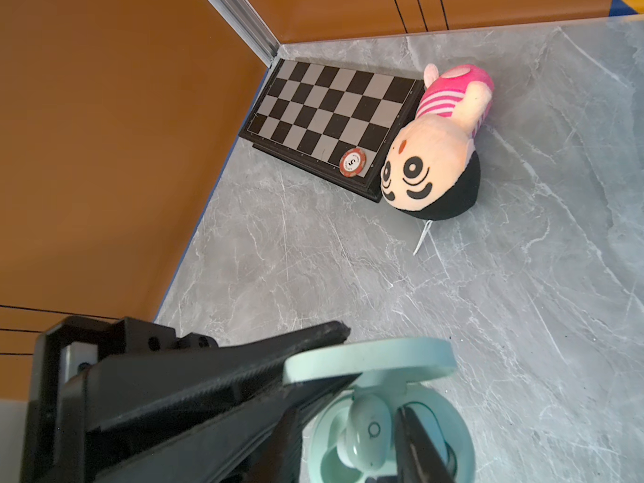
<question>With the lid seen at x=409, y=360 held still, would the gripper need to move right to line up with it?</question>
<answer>yep</answer>
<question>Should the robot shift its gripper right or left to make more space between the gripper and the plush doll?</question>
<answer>left</answer>
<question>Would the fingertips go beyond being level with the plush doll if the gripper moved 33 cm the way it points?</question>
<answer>yep</answer>
